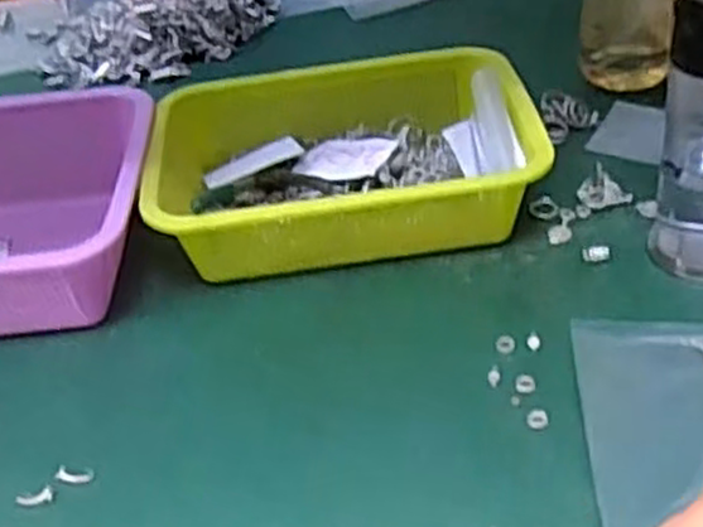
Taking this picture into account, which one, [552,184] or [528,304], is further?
[552,184]

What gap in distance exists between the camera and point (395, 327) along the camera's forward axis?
23.31 inches

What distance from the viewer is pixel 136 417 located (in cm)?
54.6

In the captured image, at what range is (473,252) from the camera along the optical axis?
63.6cm

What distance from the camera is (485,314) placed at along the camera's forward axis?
58.8cm

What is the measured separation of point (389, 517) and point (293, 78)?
365 millimetres

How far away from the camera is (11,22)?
1.018 metres

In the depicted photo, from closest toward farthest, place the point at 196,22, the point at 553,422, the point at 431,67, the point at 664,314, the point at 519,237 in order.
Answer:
1. the point at 553,422
2. the point at 664,314
3. the point at 519,237
4. the point at 431,67
5. the point at 196,22

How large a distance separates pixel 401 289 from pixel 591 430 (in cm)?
17.4

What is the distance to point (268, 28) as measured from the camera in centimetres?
95.6

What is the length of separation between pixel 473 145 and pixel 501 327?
0.126m

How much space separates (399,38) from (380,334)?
41.8 cm

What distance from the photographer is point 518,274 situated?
61.4 centimetres

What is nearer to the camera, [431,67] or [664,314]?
[664,314]

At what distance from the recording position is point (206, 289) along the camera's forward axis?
64.1 cm

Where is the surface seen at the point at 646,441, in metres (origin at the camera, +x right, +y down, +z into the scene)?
(0.149, 0.090, 0.472)

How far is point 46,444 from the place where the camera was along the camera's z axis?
535 mm

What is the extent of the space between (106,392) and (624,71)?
1.689ft

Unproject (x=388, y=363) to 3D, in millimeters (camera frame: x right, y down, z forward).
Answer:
(22, 61, 567)

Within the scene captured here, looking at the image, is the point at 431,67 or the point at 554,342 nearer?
the point at 554,342

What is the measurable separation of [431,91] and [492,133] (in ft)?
0.352

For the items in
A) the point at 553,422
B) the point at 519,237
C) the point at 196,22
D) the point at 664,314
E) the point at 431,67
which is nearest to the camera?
the point at 553,422

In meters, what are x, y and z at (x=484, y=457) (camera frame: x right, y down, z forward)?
(0.071, 0.103, 0.500)
